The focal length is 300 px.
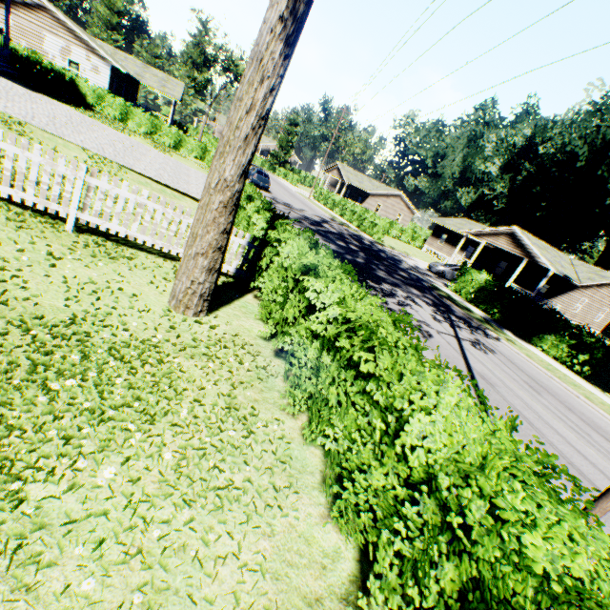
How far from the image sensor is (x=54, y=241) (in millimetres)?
6090

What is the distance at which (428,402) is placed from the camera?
2.78 metres

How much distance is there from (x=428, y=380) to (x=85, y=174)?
7329 mm

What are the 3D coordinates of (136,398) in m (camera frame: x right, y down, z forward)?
(-2.16, 1.20, 3.91)

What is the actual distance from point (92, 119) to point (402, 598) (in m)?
26.4

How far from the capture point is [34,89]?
1858 cm

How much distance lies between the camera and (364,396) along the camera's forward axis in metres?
3.55

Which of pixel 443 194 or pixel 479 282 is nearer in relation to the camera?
pixel 479 282

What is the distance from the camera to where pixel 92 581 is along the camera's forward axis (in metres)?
2.35

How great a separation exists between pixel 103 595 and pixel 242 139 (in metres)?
5.55

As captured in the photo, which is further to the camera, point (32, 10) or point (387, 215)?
point (387, 215)

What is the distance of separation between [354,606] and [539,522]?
2.12 meters

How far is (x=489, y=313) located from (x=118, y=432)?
22.0 meters

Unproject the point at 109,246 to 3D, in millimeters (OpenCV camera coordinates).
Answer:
(-4468, -1337, 6957)

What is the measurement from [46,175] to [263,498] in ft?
23.5

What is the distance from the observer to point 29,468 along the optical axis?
2.79 m

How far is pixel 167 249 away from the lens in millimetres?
7473

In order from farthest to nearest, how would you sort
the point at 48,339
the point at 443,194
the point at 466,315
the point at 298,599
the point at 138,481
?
the point at 443,194
the point at 466,315
the point at 48,339
the point at 138,481
the point at 298,599

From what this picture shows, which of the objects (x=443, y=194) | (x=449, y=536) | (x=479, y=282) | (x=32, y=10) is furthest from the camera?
(x=443, y=194)

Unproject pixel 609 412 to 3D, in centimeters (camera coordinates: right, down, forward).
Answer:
(1183, 416, 1184)

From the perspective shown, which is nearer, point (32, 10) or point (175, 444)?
point (175, 444)

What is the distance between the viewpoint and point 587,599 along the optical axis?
1.74 m

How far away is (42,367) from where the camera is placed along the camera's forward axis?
146 inches
